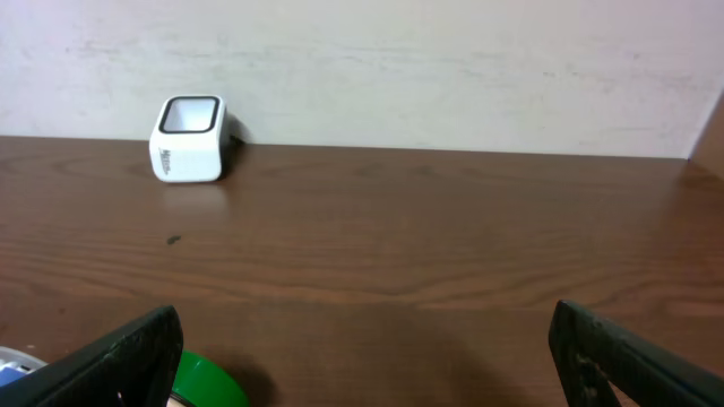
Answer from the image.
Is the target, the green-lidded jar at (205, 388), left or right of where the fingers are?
Left!

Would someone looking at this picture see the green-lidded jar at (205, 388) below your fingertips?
Yep.

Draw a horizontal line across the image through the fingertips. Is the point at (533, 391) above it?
Nope.

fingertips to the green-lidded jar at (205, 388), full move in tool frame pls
Left 8.0 centimeters, down 9.6 centimeters, forward 6.0 centimeters.

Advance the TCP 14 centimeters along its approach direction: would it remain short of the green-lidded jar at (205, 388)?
Nope.

